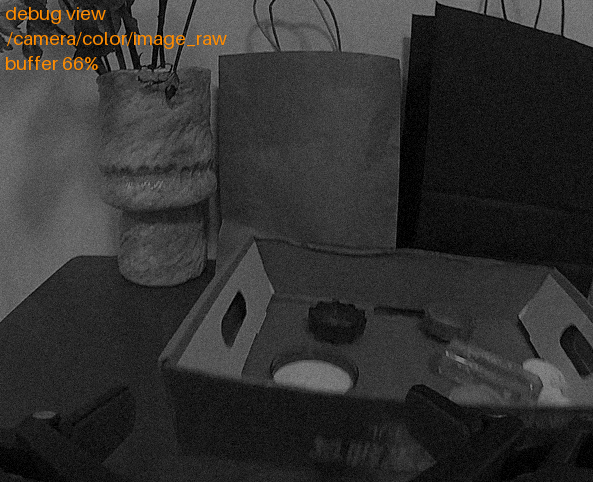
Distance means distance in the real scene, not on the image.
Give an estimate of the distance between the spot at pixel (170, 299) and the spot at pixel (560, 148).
46.7 centimetres
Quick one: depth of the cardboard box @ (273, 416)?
21.8 centimetres
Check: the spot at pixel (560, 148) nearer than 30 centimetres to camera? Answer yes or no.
no
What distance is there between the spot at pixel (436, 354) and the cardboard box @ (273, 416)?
20.6 centimetres
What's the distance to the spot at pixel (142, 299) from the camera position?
43.5 centimetres
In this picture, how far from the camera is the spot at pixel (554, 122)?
39.3 centimetres
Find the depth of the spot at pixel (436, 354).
36.7 centimetres
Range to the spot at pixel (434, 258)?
41.4 centimetres
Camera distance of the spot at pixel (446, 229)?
43.3 centimetres
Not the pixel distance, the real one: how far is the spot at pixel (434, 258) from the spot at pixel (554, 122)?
21.3 centimetres
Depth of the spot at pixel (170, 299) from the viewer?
43.9 centimetres
